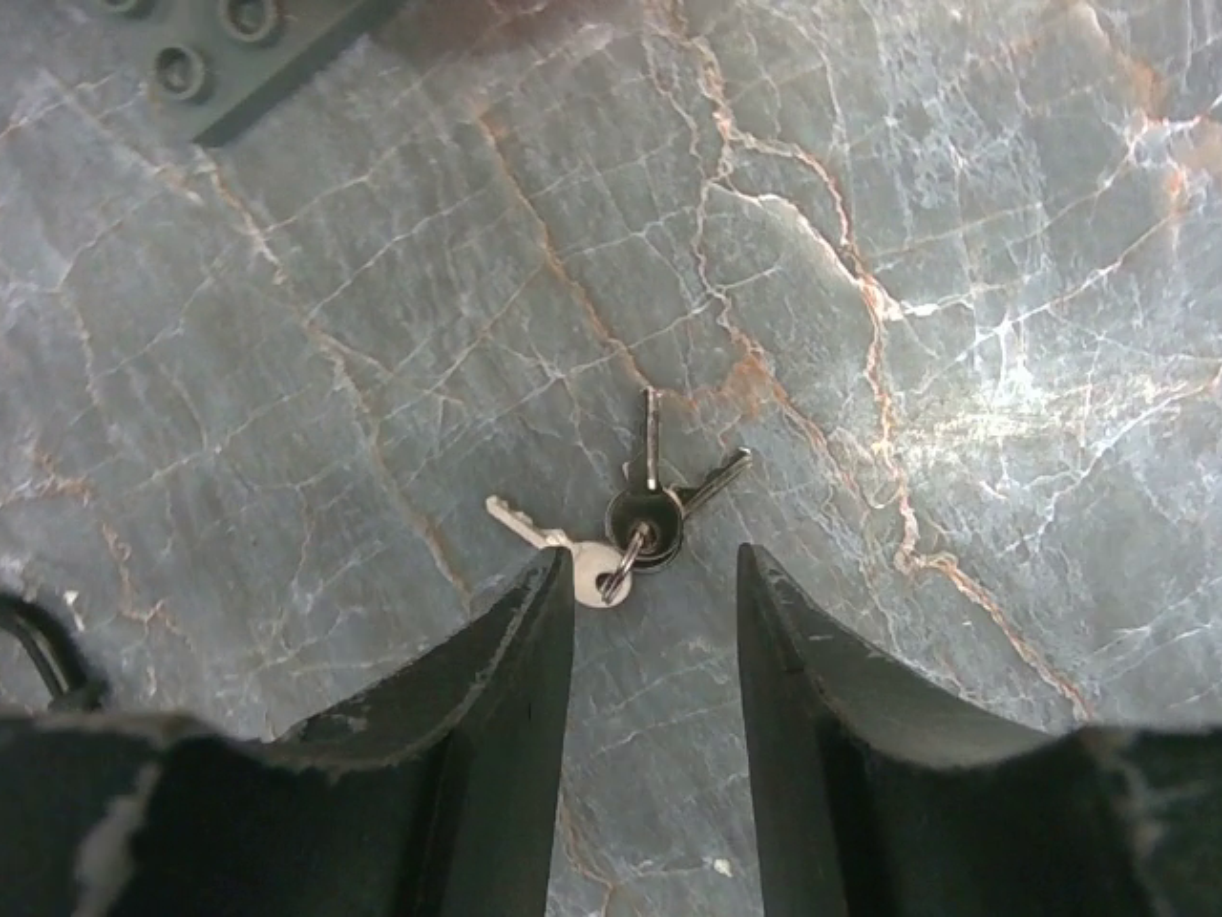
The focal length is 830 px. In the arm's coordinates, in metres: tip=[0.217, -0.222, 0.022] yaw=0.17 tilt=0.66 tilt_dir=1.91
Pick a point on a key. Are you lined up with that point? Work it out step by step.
Key: pixel (598, 558)
Where the gripper would land if lowered straight down: (661, 544)
Error right in the picture ~ -0.013 m
Error up in the picture ~ -0.003 m
Picture right, in the arm's axes = (cos(yaw), sin(yaw)) = (cos(0.17), sin(0.17)) = (0.986, 0.169)
Picture up, in the arm's axes = (-sin(yaw), cos(yaw)) = (-0.169, 0.986)
Move = error right * picture right + error up * picture up = -0.013 * (0.986, 0.169) + (-0.003) * (-0.169, 0.986) = (-0.012, -0.005) m
Goal = tip + move = (0.217, -0.222) + (-0.012, -0.005) = (0.205, -0.227) m
Length of the move = sqrt((-0.012)**2 + (-0.005)**2) = 0.013 m
Lined up (within 0.02 m)? 0.013 < 0.02, so yes
